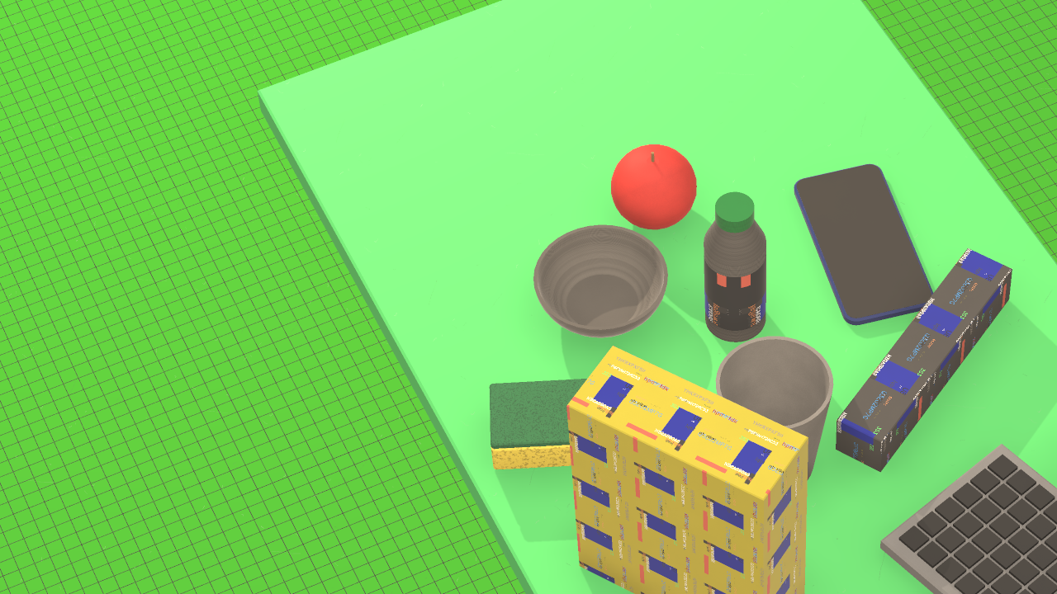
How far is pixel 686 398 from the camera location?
2.17 m

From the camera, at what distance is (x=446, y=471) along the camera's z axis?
334.4 centimetres

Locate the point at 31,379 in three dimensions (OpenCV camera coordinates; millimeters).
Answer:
(-554, 92, 3454)

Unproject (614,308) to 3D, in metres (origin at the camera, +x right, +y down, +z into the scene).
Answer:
(0.069, 0.009, 2.477)

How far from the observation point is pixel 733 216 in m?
2.35

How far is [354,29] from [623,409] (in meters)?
1.67

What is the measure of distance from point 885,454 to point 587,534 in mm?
246

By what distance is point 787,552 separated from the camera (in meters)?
2.21

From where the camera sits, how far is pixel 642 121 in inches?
102.53

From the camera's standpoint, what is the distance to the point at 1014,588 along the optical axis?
227.7 cm

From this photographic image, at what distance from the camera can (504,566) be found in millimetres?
3264

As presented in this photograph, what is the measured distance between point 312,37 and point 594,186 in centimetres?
125.3

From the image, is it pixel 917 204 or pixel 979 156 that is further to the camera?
pixel 979 156

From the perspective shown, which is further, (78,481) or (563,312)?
(78,481)

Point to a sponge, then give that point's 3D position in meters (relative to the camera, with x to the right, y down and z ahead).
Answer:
[531, 423], at (0.002, 0.097, 2.373)

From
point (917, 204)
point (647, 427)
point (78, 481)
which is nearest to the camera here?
point (647, 427)

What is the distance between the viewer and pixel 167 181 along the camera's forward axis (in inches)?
142.67

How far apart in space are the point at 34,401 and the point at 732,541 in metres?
1.44

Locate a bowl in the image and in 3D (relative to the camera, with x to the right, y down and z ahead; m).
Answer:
(600, 280), at (0.058, -0.013, 2.496)
